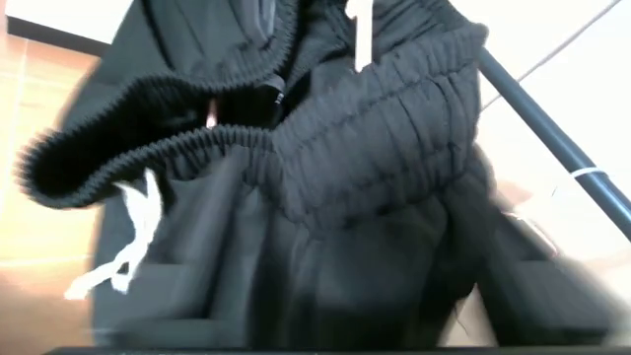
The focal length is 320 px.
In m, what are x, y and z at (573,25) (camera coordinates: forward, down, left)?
(0.533, -0.262, -0.440)

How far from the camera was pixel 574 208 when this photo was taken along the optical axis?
1.736ft

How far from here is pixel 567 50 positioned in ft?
1.77

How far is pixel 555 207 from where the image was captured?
550 millimetres

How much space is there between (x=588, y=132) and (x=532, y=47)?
0.18 m

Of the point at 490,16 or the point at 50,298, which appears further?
the point at 50,298

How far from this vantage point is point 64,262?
1.08 meters

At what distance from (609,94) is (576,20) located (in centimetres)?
14.1

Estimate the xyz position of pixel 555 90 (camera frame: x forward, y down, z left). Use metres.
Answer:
(0.551, -0.157, -0.423)

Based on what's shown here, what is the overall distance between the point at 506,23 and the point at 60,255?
1446mm

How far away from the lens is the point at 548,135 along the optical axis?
36.0cm

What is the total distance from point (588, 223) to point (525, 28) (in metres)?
0.37

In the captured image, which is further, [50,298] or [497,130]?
[50,298]

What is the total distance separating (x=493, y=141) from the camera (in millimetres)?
636

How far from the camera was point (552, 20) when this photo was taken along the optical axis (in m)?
0.56

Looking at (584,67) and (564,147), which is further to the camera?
(584,67)

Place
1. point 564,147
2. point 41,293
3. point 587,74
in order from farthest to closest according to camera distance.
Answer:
point 41,293
point 587,74
point 564,147

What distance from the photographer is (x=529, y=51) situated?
58.5 centimetres

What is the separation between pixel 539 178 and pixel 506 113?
14.0cm

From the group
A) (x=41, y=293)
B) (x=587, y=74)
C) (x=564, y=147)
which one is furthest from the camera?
(x=41, y=293)

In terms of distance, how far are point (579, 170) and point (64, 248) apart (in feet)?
4.60

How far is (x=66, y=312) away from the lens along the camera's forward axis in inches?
41.52

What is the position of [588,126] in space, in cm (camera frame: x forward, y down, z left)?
(51.5, -8.7, -44.8)
